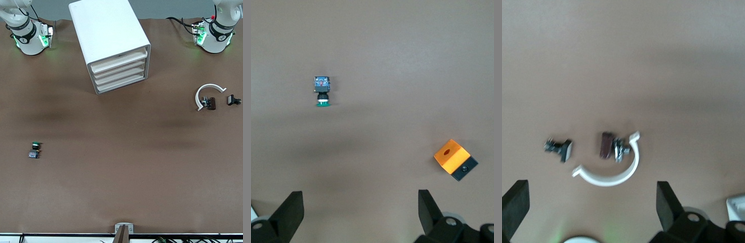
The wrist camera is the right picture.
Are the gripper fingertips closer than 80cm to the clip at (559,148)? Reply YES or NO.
YES.
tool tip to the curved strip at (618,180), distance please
42.2cm.
